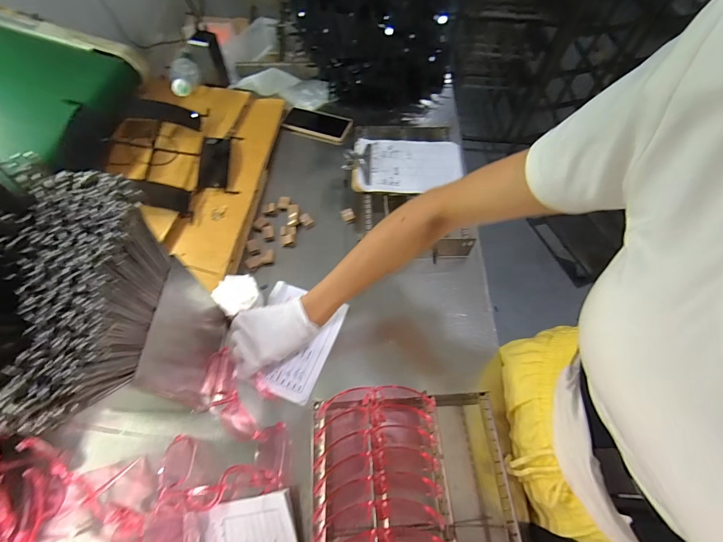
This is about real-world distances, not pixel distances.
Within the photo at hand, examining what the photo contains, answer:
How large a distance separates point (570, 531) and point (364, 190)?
0.562m

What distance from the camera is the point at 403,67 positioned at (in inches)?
31.25

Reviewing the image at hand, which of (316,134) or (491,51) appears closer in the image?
(316,134)

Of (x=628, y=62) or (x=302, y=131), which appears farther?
(x=628, y=62)

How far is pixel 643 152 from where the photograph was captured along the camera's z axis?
19.9cm

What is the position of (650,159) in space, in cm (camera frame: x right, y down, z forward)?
(16.6, -6.4, 19.6)

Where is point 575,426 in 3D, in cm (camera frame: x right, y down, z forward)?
(21.6, 15.7, 34.3)

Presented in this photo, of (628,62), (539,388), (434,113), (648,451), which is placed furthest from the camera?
(628,62)

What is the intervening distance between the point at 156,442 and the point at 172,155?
53.7 centimetres

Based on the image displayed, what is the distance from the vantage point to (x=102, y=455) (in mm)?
536

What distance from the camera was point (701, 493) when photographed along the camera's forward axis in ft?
0.613

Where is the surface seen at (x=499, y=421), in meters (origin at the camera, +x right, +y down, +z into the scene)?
(0.209, 0.228, 0.514)

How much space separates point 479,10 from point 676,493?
2.037 meters

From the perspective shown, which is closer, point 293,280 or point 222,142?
point 293,280

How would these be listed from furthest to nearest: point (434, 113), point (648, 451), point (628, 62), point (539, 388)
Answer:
point (628, 62) > point (434, 113) > point (539, 388) > point (648, 451)

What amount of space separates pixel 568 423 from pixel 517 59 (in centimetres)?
186.9

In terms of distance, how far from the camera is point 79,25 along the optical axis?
2.957ft

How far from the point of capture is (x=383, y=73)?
0.799m

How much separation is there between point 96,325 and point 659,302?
1.233 ft

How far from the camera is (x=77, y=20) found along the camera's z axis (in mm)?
895

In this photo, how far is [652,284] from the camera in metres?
0.205

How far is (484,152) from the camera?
198.7 centimetres

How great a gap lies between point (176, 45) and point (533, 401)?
1.232 m
